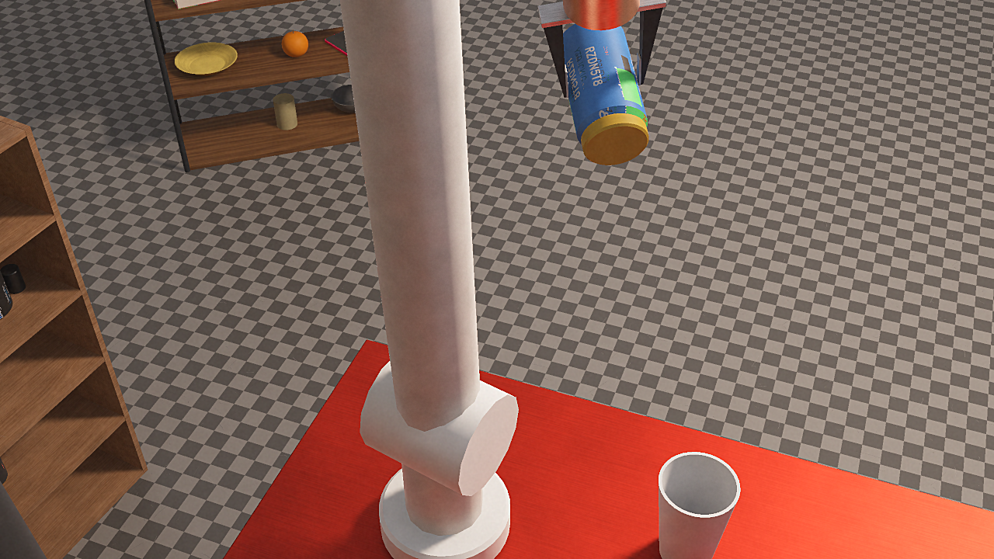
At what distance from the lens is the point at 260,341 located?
225.8 centimetres

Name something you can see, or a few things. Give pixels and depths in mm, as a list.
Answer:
- cup (695, 494): 1050 mm

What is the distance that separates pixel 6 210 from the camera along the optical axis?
5.264ft

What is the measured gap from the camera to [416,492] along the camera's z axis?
39.53 inches

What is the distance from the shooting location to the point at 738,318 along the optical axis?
230.9cm

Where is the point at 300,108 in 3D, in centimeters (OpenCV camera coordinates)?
(-52.5, -45.6, 289.3)

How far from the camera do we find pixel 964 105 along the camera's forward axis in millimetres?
2924

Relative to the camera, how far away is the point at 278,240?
2.50 metres

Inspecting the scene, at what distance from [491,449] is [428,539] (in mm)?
130

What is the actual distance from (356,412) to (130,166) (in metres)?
1.75

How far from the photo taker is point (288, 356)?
7.303 feet

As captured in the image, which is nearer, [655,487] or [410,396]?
[410,396]

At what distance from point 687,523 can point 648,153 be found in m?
1.87

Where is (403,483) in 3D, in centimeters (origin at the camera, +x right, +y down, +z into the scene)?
(-9.3, 20.3, 108.2)

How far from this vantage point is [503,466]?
114.2cm

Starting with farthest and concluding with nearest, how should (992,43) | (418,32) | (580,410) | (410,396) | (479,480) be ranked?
1. (992,43)
2. (580,410)
3. (479,480)
4. (410,396)
5. (418,32)

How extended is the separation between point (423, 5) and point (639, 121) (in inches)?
14.62

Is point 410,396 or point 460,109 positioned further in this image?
point 410,396
